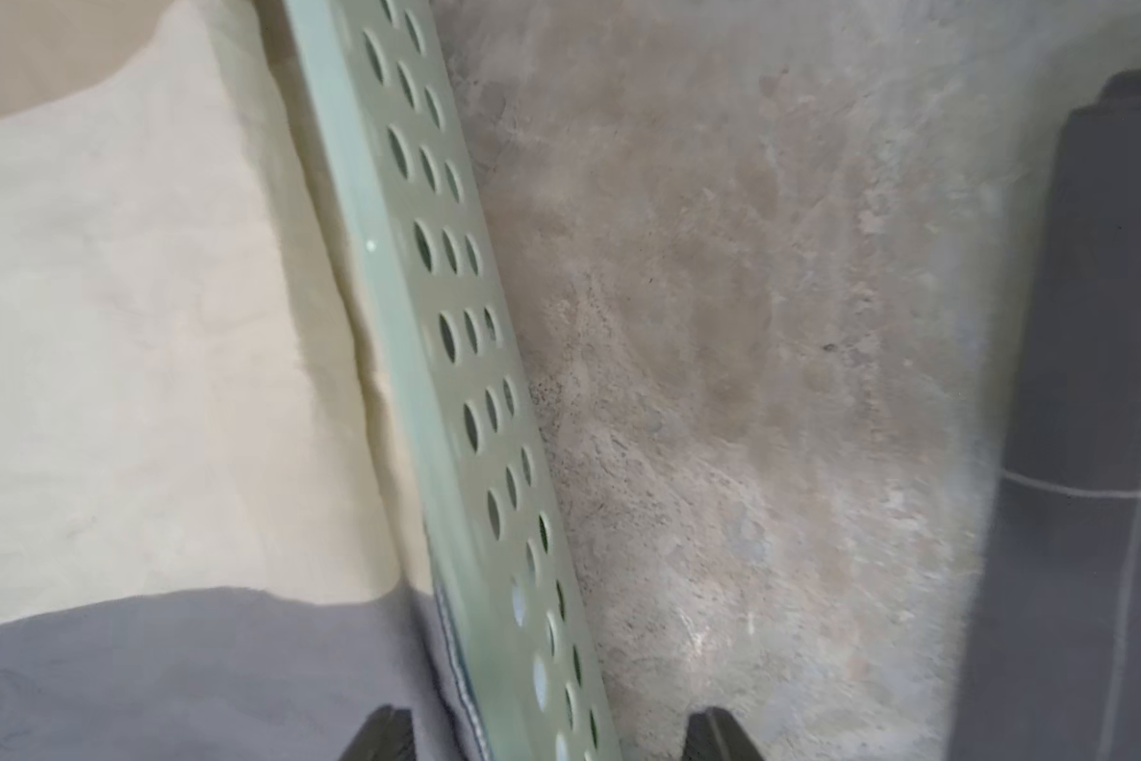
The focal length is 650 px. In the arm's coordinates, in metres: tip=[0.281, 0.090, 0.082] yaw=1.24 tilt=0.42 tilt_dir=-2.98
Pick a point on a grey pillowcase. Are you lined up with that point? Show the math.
Grey pillowcase: pixel (130, 735)
Where the gripper would land: (617, 533)
Gap right in the picture ≈ -0.119 m
Gap up in the picture ≈ -0.048 m
Picture right, in the arm's axes = (cos(yaw), sin(yaw)) = (cos(1.24), sin(1.24)) = (0.325, 0.946)
Picture up, in the arm's axes = (-sin(yaw), cos(yaw)) = (-0.946, 0.325)
Move = gap right × picture right + gap up × picture up = -0.119 × (0.325, 0.946) + (-0.048) × (-0.946, 0.325) = (0.007, -0.128) m
New position = tip + move = (0.281, 0.090) + (0.007, -0.128) = (0.288, -0.038) m
Length of the move = √(0.007² + (-0.128)²) = 0.128 m
Lined up (within 0.02 m)? 0.128 ≥ 0.02, so no
